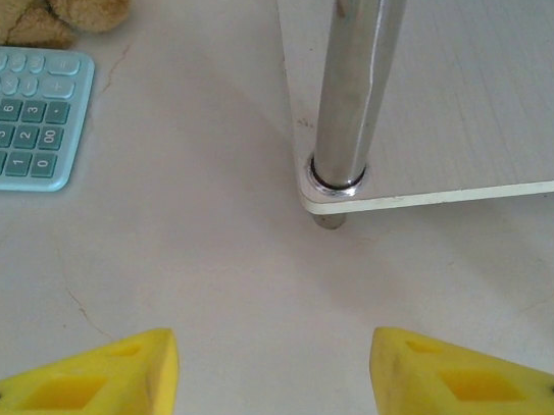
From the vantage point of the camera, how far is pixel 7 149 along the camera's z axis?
0.896 feet

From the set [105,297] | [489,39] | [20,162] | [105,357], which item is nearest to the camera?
[105,357]

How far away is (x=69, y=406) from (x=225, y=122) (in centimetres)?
24.1

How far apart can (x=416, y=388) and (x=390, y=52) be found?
0.11m

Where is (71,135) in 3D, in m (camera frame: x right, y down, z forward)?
(-0.147, -0.052, 0.281)

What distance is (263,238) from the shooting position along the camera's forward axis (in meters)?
0.26

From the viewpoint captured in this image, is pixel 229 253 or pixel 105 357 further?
pixel 229 253

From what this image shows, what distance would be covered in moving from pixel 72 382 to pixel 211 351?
0.566 feet

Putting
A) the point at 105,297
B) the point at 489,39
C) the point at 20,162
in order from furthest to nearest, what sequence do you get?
the point at 20,162 > the point at 105,297 > the point at 489,39

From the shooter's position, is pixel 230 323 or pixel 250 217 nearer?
pixel 230 323

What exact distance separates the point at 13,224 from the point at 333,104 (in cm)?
23.7

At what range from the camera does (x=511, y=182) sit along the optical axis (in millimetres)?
197

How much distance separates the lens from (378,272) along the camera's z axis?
0.25m

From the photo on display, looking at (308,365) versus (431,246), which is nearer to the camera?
(308,365)

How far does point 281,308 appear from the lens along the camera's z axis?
9.54 inches

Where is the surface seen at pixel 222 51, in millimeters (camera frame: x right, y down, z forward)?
(-43, -125, 316)

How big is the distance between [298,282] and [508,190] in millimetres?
125

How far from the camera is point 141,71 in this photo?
313 millimetres

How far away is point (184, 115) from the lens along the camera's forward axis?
296 mm

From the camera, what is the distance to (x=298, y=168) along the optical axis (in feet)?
0.68

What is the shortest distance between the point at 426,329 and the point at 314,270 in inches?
2.85

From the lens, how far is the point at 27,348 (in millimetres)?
240

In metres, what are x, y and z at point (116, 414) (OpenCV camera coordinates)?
(-0.025, 0.032, 0.061)
